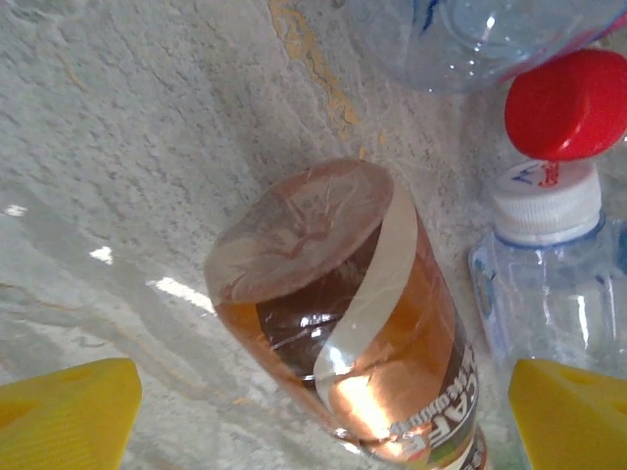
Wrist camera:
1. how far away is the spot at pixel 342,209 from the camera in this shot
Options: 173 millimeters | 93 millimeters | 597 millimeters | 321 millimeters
93 millimeters
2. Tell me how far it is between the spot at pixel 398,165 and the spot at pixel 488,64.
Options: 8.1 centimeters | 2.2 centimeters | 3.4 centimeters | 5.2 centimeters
5.2 centimeters
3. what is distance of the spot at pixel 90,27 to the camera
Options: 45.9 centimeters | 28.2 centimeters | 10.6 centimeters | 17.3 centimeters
10.6 centimeters
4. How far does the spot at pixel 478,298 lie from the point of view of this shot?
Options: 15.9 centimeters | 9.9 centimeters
15.9 centimeters
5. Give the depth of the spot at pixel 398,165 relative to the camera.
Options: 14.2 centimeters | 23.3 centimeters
14.2 centimeters
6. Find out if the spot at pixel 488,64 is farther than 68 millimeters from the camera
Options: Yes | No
Yes
